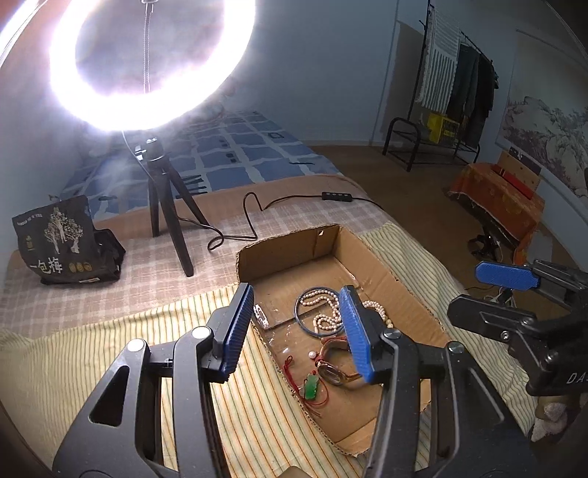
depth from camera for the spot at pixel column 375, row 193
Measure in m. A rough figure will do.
1.29 metres
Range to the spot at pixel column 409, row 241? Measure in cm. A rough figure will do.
41 centimetres
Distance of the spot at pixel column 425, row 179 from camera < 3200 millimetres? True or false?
True
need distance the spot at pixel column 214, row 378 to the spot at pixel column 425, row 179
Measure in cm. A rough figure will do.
190 centimetres
